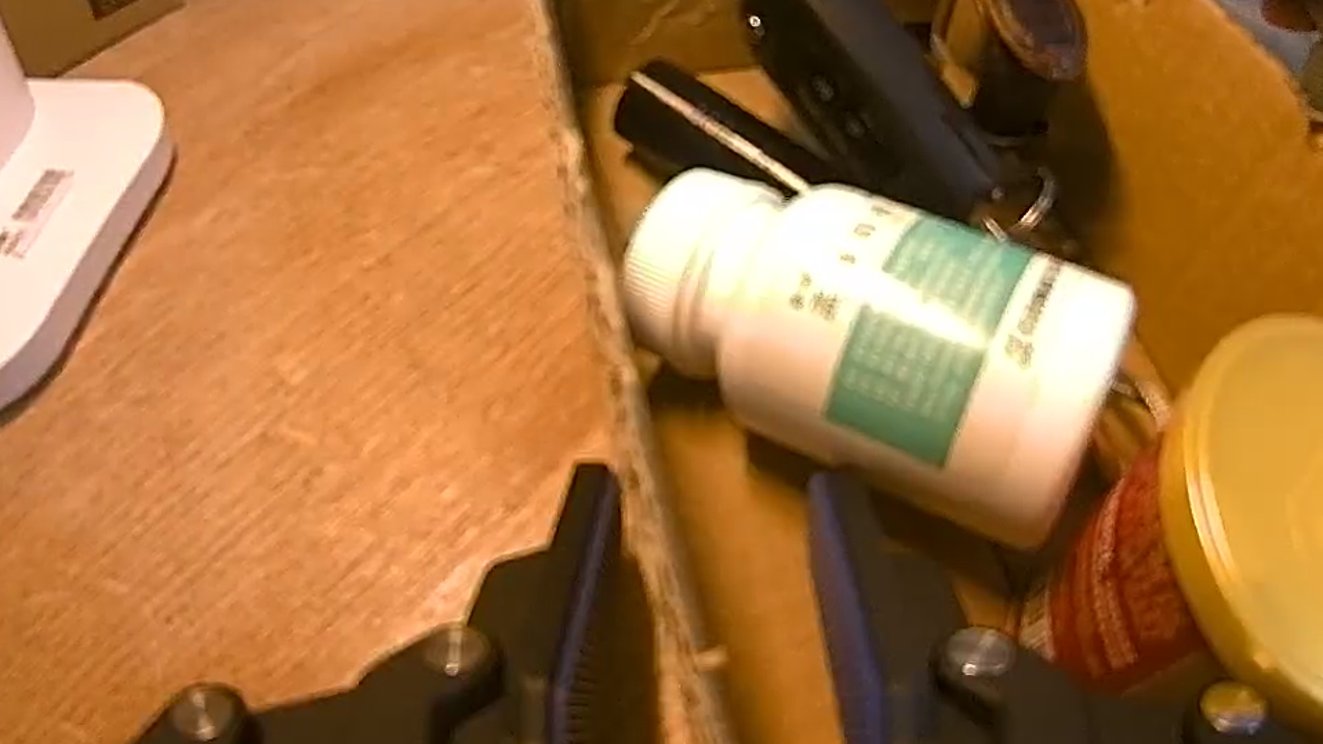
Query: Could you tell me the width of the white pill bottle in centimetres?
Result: 4.0cm
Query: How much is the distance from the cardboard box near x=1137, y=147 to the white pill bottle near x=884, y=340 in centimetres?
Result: 8.8cm
